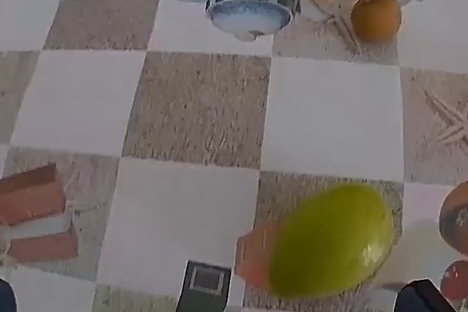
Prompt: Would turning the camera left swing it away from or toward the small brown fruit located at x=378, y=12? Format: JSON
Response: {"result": "away from"}

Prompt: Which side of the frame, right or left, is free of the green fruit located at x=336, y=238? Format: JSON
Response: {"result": "left"}

